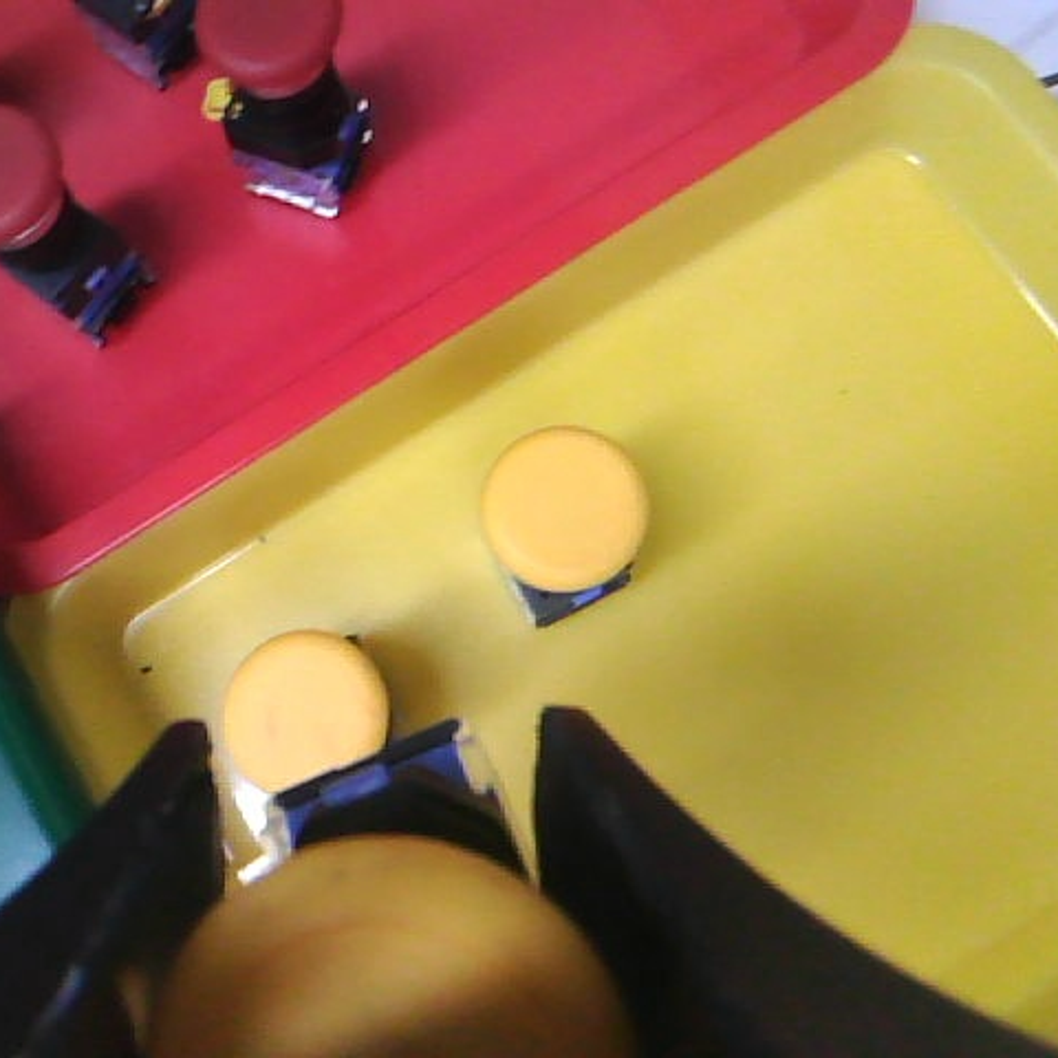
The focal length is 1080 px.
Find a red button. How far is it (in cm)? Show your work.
Position in the image: (274, 45)
Endpoints: (201, 49), (331, 49)
Span in pixels = 331 − 201 = 130 px
Real span ≈ 3.4 cm
Distance = focal length × real span / span in pixels = 1080 × 3.4 / 130 = 28.2 cm
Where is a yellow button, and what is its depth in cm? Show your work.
Position in the image: (563, 494)
Endpoints: (527, 435), (601, 583)
Span in pixels = √((601 − 527)² + (583 − 435)²) = 165 px
Real span ≈ 3.9 cm
Distance = focal length × real span / span in pixels = 1080 × 3.9 / 165 = 25.5 cm
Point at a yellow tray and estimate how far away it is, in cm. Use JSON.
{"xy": [823, 347], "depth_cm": 32.6}
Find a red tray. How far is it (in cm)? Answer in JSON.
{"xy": [534, 122], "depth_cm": 35.3}
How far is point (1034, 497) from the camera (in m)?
0.308
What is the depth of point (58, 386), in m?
0.351
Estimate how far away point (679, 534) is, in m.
0.320
